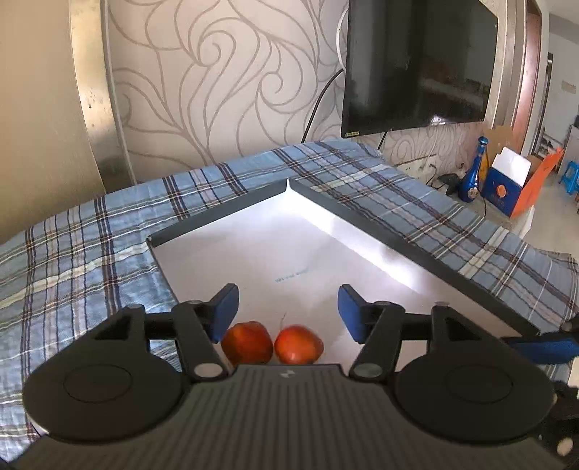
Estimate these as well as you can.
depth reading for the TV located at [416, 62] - 22 inches
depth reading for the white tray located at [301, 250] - 10 inches
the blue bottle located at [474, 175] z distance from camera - 38 inches
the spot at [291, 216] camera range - 12 inches
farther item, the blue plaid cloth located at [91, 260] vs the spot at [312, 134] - The spot at [312, 134]
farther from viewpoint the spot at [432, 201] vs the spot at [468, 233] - The spot at [432, 201]
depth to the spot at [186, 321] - 3 inches
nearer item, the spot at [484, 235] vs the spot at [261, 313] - The spot at [261, 313]
